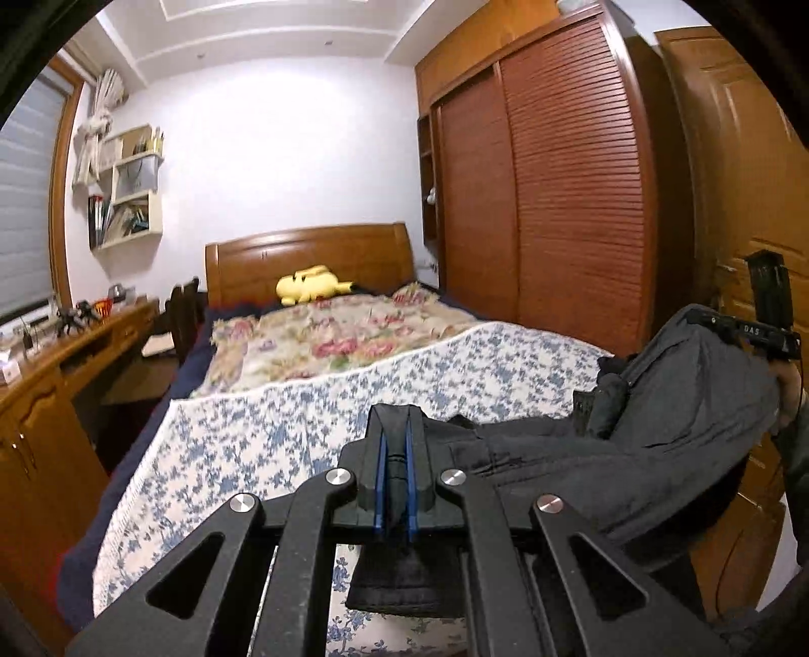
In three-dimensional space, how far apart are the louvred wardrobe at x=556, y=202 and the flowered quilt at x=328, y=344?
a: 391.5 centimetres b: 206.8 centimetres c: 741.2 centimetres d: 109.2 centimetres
d
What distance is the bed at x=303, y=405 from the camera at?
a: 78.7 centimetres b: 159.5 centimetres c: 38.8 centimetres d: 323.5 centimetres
a
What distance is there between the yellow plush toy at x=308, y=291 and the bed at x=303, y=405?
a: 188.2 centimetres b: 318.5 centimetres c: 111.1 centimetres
c
